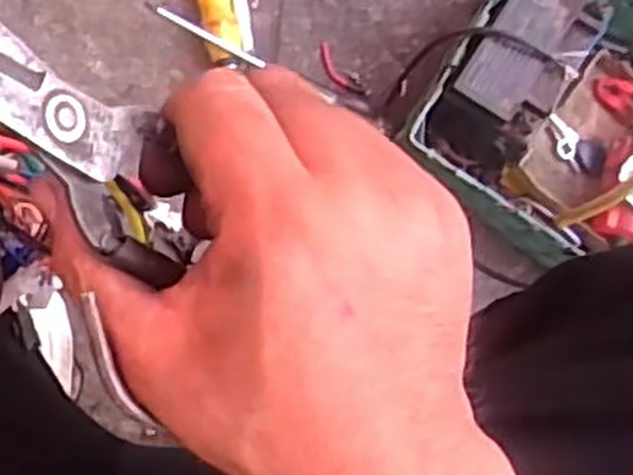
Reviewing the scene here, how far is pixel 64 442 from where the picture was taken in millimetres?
370

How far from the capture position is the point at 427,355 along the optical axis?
266 millimetres

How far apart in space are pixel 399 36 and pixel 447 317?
661 mm

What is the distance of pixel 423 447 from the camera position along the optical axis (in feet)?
0.877

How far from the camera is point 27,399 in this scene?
0.372 m

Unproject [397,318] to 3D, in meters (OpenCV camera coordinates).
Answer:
(0.022, 0.023, 0.257)

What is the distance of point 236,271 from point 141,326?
0.036 m

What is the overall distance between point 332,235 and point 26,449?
0.651ft

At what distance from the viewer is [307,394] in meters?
0.249

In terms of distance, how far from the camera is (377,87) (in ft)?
2.841

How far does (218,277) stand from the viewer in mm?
247

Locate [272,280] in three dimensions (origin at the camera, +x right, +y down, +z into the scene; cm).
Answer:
(-1.2, 1.1, 24.0)

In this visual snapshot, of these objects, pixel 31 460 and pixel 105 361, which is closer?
pixel 105 361

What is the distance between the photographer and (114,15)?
81.0 centimetres

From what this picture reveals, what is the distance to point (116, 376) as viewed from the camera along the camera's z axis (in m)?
0.257

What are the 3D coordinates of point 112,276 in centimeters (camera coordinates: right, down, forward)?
(-5.9, 1.1, 25.8)

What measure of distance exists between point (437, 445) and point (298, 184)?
0.288ft

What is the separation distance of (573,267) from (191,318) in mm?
290

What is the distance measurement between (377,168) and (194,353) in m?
0.073

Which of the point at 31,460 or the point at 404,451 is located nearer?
the point at 404,451
